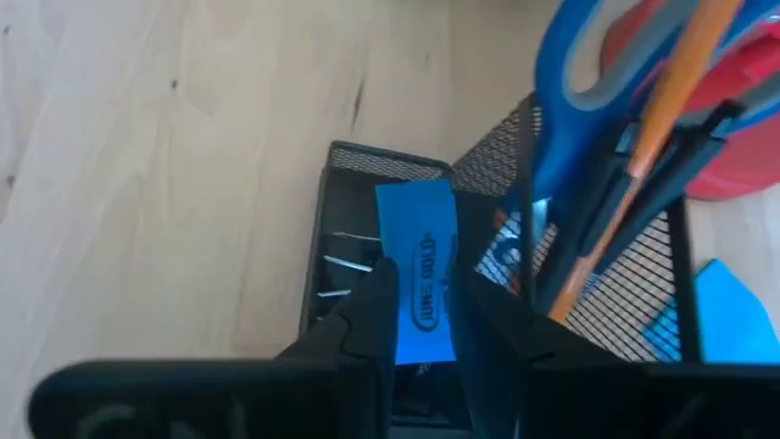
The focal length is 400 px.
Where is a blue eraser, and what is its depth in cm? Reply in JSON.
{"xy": [418, 220], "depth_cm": 10.6}
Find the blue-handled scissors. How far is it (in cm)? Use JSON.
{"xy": [580, 115], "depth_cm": 11.1}
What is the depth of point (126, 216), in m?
0.172
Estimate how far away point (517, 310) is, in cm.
7.4
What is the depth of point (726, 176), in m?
0.239
